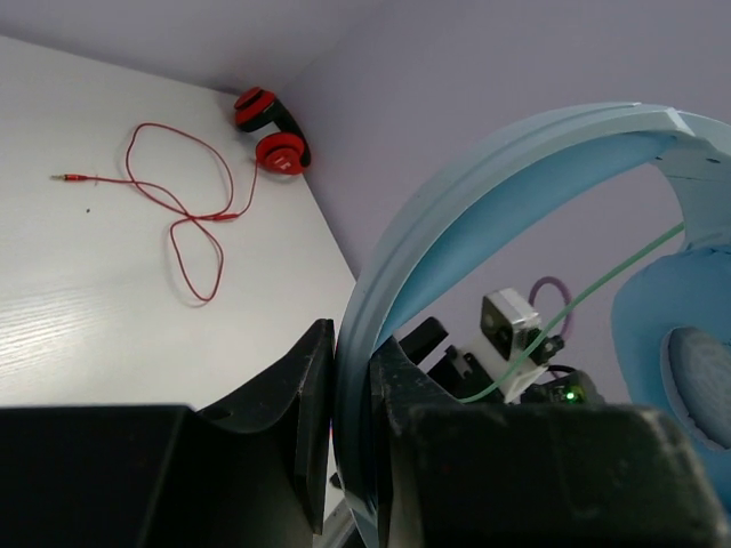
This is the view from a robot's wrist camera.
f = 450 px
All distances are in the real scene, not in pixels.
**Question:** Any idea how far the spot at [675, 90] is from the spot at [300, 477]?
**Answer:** about 77.6 cm

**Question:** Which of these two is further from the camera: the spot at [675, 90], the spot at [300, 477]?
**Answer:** the spot at [675, 90]

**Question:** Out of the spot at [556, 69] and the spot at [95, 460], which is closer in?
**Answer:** the spot at [95, 460]

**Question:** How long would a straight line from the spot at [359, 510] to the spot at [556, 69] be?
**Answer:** about 76.3 cm

